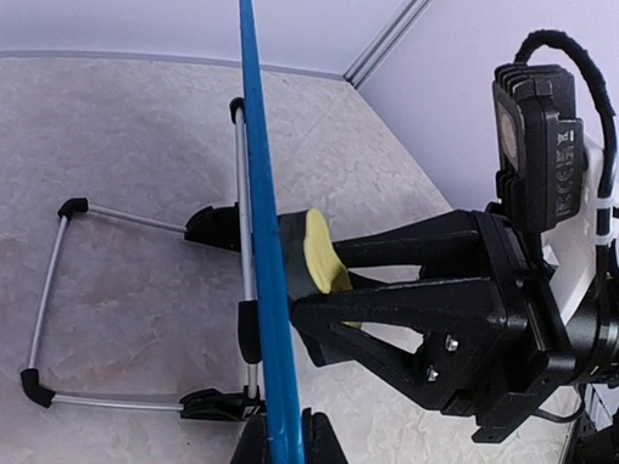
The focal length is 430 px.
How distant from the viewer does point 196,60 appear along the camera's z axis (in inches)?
21.43

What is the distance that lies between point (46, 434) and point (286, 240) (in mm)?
180

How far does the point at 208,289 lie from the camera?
0.326 metres

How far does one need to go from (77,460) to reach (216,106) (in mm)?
400

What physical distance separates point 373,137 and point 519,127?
589 mm

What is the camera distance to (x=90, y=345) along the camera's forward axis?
0.243 meters

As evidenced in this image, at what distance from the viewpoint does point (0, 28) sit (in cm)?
32.7

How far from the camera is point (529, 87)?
11.2 cm

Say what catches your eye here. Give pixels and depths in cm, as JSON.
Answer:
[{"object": "sponge", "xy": [319, 251], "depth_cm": 17.0}]

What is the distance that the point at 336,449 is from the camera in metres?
0.076

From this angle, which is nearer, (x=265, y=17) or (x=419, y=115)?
(x=265, y=17)

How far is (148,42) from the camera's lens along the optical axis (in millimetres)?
482

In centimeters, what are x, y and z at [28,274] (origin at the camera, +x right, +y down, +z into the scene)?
(-18.4, 3.0, 24.1)

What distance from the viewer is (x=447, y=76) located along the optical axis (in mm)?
740

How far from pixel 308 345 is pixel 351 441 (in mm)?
183

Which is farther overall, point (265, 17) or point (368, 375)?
point (265, 17)

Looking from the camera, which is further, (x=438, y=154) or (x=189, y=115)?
(x=438, y=154)

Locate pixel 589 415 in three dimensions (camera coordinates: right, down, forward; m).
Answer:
(0.469, 0.307, 0.569)
